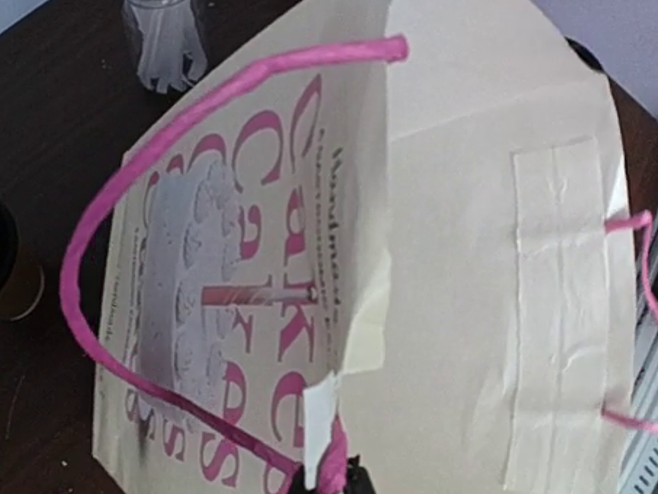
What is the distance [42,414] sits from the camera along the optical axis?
1.066ft

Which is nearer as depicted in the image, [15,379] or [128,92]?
[15,379]

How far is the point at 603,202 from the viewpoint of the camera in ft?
0.588

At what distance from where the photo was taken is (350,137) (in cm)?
9.4

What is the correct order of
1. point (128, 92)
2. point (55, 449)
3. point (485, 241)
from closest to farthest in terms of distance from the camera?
point (485, 241)
point (55, 449)
point (128, 92)

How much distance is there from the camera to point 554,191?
0.193m

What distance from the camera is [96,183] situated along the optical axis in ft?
1.300

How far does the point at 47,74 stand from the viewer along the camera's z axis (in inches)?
16.79

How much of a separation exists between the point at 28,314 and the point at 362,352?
36.5 centimetres

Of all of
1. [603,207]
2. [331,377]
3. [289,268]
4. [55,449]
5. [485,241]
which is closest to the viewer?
[331,377]

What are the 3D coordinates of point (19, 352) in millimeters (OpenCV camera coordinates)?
(-251, 87, 337)

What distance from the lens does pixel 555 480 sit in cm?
17.6

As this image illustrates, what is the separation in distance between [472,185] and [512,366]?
0.274ft

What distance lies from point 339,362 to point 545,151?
0.152 meters

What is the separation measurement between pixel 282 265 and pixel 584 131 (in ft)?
0.471

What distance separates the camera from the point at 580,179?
184 mm

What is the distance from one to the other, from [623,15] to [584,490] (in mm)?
617

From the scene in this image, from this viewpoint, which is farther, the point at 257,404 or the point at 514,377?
the point at 514,377

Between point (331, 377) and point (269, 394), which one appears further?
point (269, 394)

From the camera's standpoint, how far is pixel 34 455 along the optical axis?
0.312m

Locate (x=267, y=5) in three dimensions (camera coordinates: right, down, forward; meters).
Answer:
(-0.068, -0.271, 0.500)

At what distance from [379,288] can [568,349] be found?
142 mm

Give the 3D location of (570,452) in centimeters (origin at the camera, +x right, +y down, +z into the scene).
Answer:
(10.2, 8.7, 17.7)
